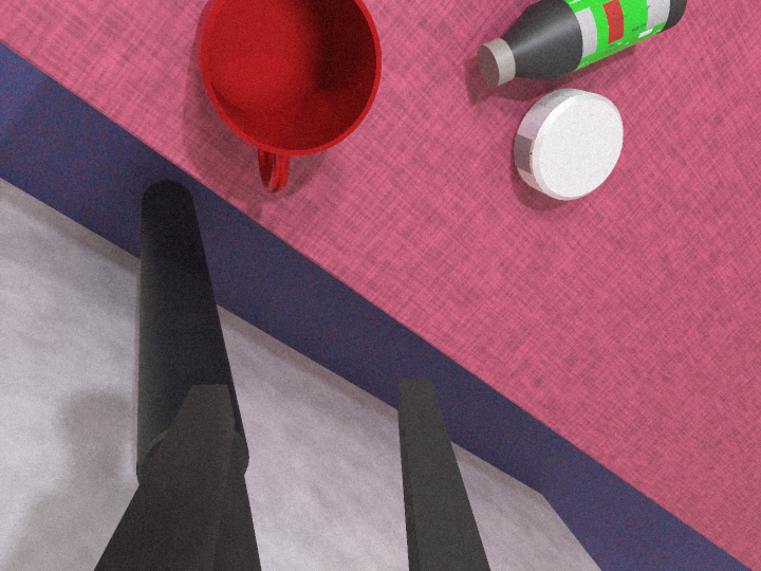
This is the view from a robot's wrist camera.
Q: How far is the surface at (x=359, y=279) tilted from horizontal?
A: approx. 0 deg
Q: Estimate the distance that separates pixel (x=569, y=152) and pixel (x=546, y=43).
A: approx. 4 inches
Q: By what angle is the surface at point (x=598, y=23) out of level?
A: approx. 10 deg
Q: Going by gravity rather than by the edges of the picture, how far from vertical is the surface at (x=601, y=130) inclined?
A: approx. 90 deg
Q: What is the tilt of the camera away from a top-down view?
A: approx. 33 deg
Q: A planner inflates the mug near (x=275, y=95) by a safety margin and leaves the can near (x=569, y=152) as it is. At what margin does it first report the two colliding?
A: approx. 6 inches
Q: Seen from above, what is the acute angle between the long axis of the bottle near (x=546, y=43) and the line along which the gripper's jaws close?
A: approx. 18 deg
